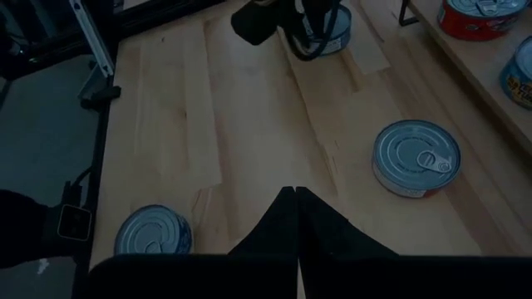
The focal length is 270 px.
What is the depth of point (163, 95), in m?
0.472
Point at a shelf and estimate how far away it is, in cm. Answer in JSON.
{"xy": [474, 67], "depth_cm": 30.8}
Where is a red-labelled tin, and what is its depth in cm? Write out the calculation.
Pixel: (413, 158)
Edge pixels: (416, 120), (416, 198)
Size in pixels = 198 - 120 = 78 px
Actual size ≈ 8.8 cm
Depth = focal length · actual size / size in pixels = 270 · 8.8 / 78 = 30.5 cm
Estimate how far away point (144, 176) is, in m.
0.397
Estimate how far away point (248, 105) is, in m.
0.417
